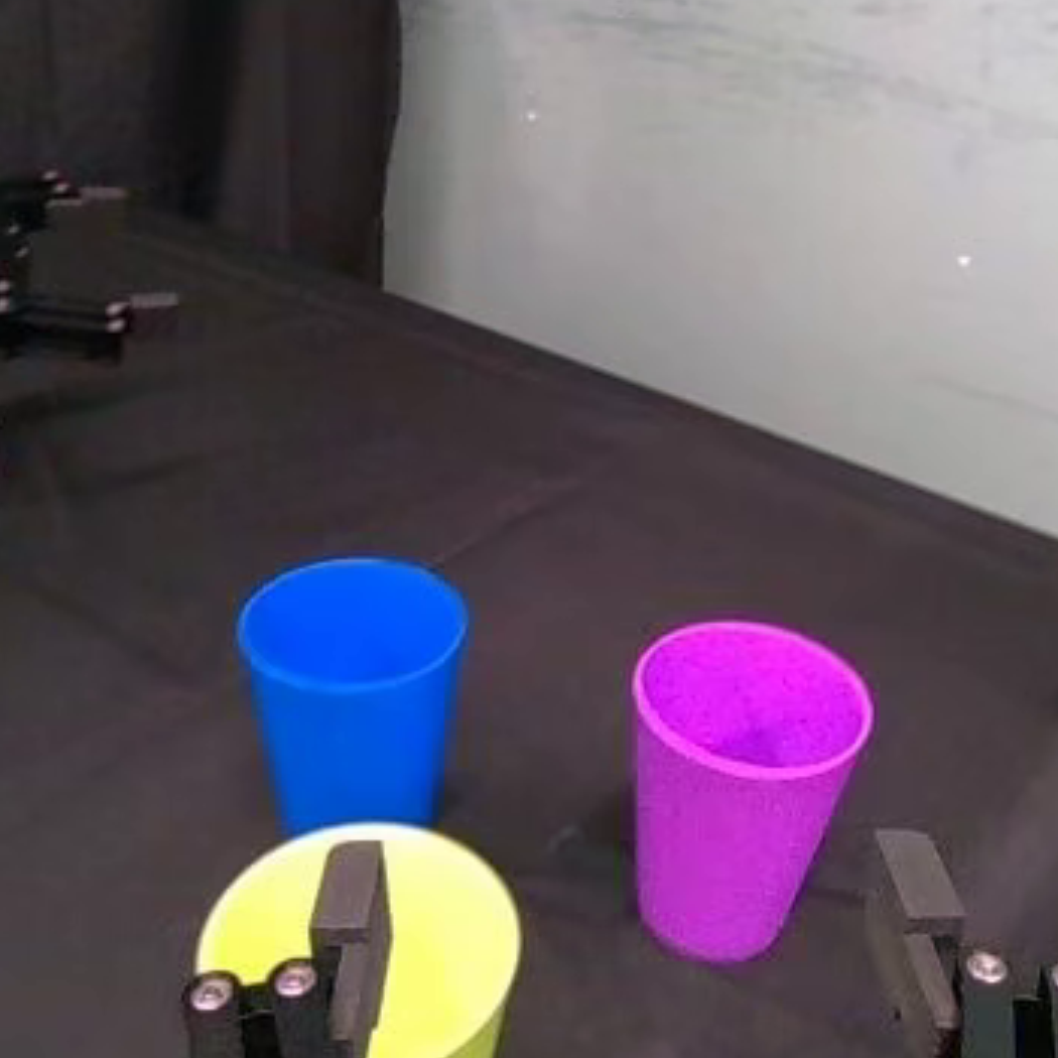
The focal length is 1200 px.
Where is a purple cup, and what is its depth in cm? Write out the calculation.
Pixel: (754, 717)
Opposite edges: (754, 624), (754, 953)
Span in pixels = 953 - 624 = 329 px
Real span ≈ 9.3 cm
Depth = focal length × real span / span in pixels = 1200 × 9.3 / 329 = 33.9 cm
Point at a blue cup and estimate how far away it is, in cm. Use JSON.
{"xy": [349, 642], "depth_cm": 37.2}
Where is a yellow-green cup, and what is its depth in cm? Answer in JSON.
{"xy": [457, 929], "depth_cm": 26.6}
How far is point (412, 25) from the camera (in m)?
1.082
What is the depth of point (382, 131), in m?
0.969
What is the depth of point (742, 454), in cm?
62.8
